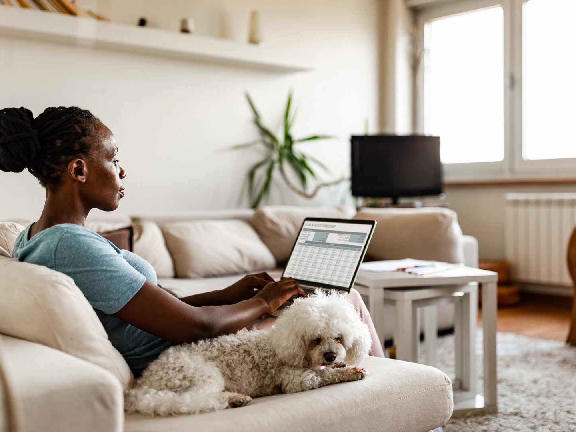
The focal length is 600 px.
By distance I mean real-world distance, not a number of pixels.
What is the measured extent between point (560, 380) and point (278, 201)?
233cm

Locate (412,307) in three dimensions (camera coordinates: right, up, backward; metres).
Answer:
(0.43, -0.31, -2.08)

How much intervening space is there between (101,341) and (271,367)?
0.37 metres

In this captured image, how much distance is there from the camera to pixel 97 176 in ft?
3.91

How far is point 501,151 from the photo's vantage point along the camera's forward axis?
4726 millimetres

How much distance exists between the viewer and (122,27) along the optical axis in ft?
11.0

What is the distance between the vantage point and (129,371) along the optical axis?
1.14m

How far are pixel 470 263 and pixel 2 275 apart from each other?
114 inches

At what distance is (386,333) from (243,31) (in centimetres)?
235

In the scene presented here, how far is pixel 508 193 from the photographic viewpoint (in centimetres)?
454

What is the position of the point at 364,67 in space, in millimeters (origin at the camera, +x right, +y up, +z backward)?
(633, 1235, -5000)

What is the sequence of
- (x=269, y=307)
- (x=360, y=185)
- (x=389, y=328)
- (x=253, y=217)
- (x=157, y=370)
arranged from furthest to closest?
(x=360, y=185)
(x=253, y=217)
(x=389, y=328)
(x=269, y=307)
(x=157, y=370)

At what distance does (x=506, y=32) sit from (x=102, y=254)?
14.3ft

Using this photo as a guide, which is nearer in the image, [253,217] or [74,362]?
[74,362]

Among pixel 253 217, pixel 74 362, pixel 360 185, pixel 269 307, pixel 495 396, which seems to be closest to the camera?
pixel 74 362

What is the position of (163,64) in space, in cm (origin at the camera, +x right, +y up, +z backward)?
(-77, 94, -374)

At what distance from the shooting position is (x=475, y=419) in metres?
2.14

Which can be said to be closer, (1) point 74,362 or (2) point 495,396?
(1) point 74,362

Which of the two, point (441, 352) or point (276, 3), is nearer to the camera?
point (441, 352)

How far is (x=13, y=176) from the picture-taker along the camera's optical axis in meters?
2.99

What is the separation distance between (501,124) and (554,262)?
3.83 feet

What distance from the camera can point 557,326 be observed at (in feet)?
12.1

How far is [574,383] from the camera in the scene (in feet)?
8.27
